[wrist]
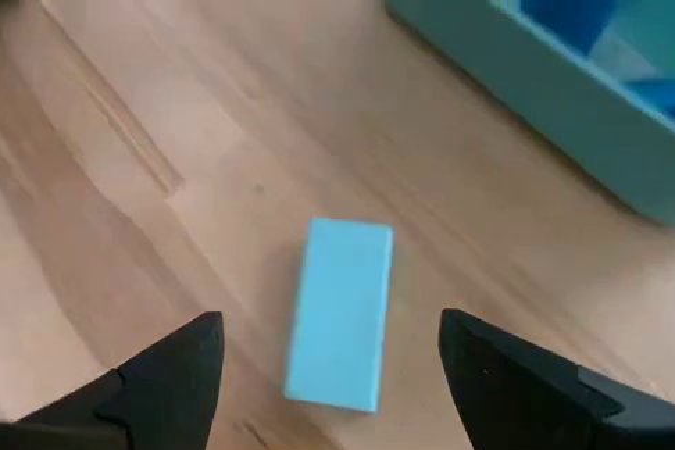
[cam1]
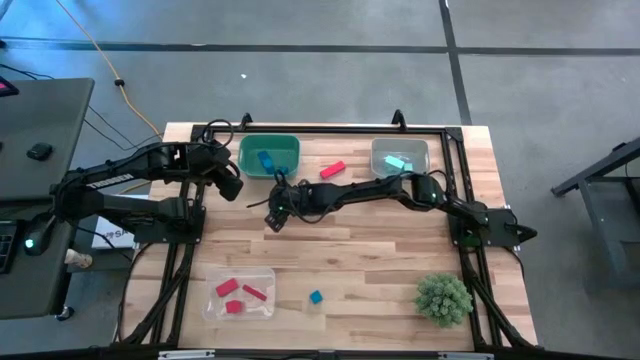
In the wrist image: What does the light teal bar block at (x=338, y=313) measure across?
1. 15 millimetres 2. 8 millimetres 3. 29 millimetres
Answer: 3
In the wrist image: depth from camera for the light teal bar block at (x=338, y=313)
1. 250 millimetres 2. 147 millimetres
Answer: 2
